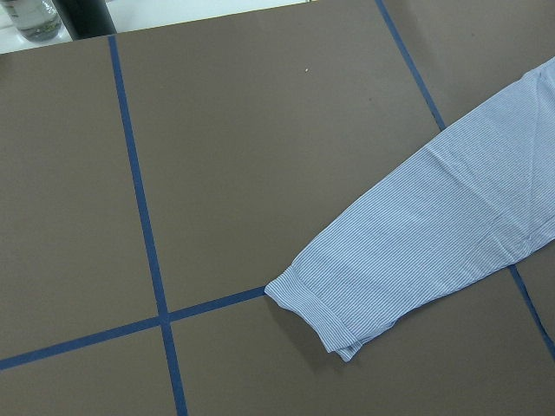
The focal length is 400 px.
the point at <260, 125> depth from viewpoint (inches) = 20.6
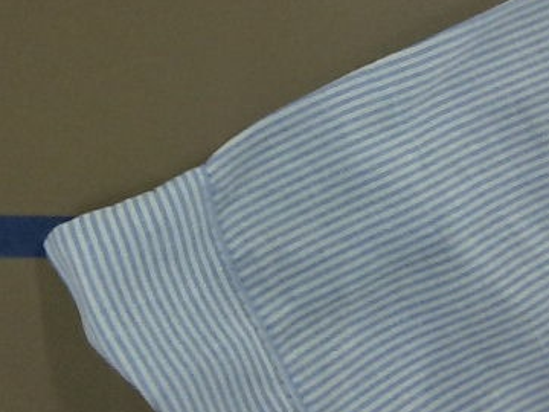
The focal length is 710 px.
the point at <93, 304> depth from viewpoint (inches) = 6.5
